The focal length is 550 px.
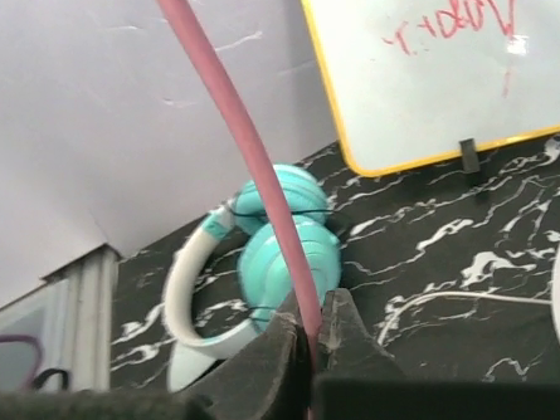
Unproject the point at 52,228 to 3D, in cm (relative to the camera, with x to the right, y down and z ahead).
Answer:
(-26.4, 2.2, 67.5)

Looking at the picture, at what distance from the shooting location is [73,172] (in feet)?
2.088

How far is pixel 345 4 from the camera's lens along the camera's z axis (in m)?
0.502

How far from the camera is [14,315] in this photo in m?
0.708

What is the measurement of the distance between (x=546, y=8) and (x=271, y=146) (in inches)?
13.04

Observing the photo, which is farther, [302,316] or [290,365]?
[302,316]

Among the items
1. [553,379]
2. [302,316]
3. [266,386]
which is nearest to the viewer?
[266,386]

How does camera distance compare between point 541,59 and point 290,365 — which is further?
point 541,59

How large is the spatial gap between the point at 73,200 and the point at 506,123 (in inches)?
18.82

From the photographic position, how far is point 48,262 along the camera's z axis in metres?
0.701

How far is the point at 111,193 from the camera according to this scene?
0.658 metres

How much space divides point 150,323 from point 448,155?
34.2 centimetres

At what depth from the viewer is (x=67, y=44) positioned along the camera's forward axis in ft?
1.821

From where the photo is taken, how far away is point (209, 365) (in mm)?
479

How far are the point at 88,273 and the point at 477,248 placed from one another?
1.543 feet

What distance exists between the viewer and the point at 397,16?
0.487m

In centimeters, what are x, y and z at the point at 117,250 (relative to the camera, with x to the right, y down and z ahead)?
(-19.6, 5.1, 69.6)

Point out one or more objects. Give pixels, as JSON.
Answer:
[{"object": "teal headphones", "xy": [273, 249]}]
